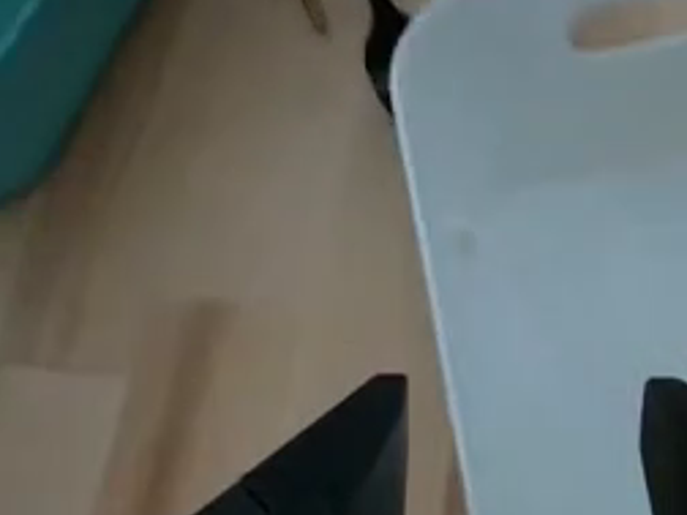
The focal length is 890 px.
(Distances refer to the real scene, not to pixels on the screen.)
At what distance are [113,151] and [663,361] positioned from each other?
17.9 cm

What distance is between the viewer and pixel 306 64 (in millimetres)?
287

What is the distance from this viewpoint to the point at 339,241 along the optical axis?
258mm

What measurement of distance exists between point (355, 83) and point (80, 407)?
4.93 inches

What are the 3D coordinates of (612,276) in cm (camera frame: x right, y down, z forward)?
(7.3, 0.5, 23.2)

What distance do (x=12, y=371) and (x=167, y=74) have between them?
4.10 inches

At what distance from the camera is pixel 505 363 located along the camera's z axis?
230 mm

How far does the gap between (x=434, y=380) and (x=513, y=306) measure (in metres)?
0.029

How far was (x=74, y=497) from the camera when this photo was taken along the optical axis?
24.4cm

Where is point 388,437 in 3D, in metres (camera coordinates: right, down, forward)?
(0.005, 0.018, 0.088)

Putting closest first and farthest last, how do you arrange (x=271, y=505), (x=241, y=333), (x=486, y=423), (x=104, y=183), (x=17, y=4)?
(x=271, y=505) < (x=486, y=423) < (x=241, y=333) < (x=104, y=183) < (x=17, y=4)

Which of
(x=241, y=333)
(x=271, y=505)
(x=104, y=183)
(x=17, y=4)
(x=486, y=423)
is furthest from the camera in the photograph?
(x=17, y=4)

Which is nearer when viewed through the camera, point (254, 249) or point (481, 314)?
point (481, 314)

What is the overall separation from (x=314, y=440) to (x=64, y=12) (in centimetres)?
21.3

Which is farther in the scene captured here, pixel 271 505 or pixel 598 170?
pixel 598 170

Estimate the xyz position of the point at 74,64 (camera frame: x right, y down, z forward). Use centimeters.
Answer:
(-7.9, -5.8, 27.8)

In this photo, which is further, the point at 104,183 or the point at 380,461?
the point at 104,183

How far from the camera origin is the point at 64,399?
257mm

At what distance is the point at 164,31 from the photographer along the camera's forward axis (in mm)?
304

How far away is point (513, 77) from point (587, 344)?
73 millimetres

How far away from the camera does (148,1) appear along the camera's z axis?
31.1 cm

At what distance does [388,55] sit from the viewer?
0.281 meters

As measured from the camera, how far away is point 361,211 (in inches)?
10.25
